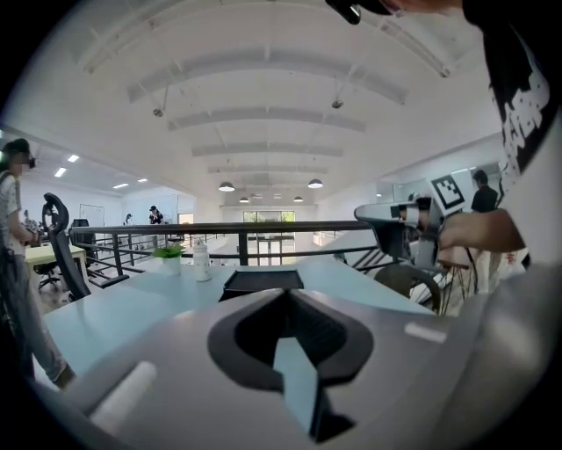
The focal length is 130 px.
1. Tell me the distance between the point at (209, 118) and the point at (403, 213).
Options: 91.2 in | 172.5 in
172.5 in
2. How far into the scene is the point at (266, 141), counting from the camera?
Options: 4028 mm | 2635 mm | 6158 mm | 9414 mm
4028 mm
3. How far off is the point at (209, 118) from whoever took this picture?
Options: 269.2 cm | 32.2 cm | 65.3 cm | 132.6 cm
269.2 cm
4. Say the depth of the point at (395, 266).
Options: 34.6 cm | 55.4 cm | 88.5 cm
88.5 cm
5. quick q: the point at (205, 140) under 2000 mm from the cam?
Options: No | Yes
No
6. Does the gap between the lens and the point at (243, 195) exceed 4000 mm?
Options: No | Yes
Yes
